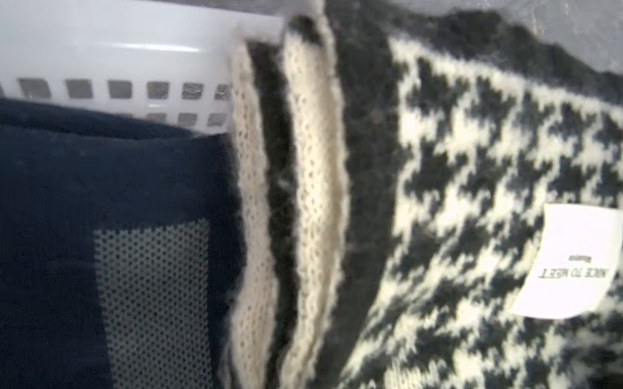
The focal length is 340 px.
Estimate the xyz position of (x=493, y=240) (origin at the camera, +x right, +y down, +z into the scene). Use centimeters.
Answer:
(5.5, 1.4, 11.1)

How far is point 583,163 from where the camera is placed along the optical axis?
0.14m

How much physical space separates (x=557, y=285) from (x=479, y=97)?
0.08m

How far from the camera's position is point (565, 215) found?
0.421 feet

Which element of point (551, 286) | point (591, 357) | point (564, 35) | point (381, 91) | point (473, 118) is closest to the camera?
point (381, 91)

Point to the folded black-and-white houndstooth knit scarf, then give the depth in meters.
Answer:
(468, 224), 0.100 meters

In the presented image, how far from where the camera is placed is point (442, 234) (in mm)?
93

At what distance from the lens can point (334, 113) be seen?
7.3 centimetres

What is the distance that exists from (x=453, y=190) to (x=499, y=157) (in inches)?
0.93

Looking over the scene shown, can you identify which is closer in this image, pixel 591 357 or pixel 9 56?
pixel 9 56

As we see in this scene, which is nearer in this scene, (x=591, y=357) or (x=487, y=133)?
(x=487, y=133)

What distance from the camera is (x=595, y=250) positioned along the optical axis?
0.452ft

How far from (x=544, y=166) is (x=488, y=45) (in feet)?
0.15

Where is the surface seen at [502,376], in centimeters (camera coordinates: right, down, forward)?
(7.3, 6.6, 13.4)

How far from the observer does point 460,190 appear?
96 millimetres

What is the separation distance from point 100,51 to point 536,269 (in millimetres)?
156

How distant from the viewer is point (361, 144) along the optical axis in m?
0.07

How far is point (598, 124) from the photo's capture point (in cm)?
13.7
